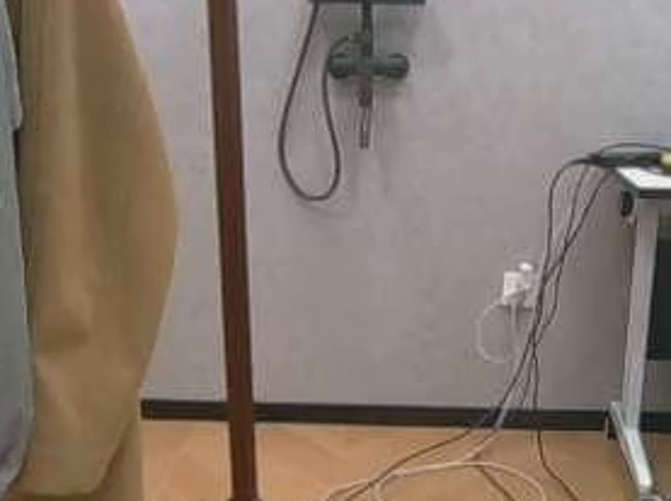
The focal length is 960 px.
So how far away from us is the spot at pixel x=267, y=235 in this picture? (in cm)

I'd estimate 248.4 cm.

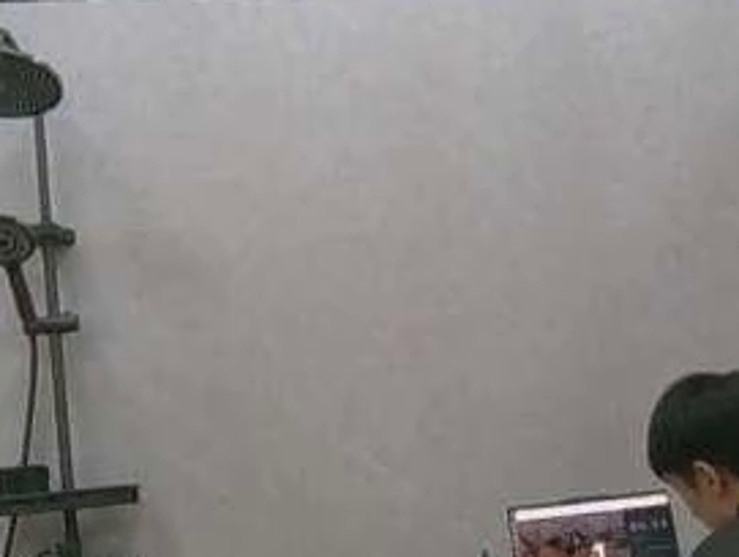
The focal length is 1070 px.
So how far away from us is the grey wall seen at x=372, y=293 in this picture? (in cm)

I'd estimate 238.2 cm.

